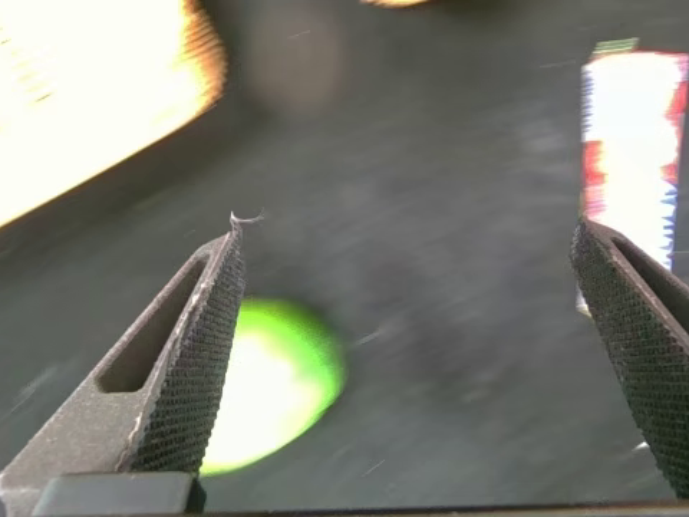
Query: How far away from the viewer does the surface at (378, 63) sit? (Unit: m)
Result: 0.215 m
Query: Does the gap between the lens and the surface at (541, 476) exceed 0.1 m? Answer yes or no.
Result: Yes
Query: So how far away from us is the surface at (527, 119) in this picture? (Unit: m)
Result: 0.224 m
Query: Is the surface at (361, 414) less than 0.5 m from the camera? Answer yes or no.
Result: Yes
